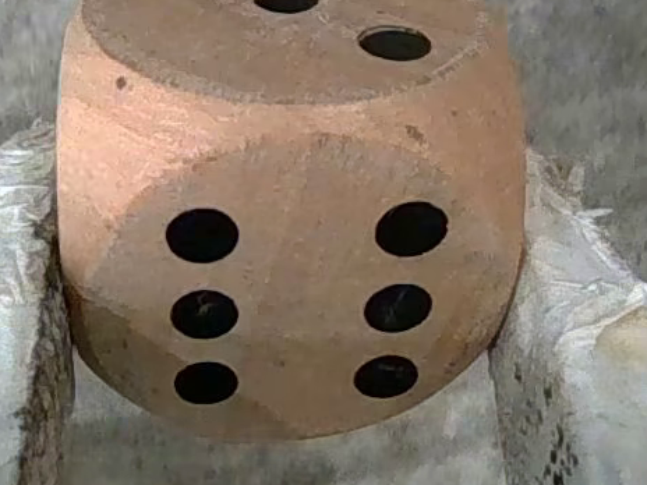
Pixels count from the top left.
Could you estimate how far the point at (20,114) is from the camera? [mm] 571 millimetres
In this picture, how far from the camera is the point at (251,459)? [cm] 57.9 centimetres
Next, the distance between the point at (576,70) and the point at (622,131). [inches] 1.9 inches
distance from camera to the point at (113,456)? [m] 0.574 metres
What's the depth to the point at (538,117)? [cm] 59.6 centimetres
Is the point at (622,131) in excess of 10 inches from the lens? yes
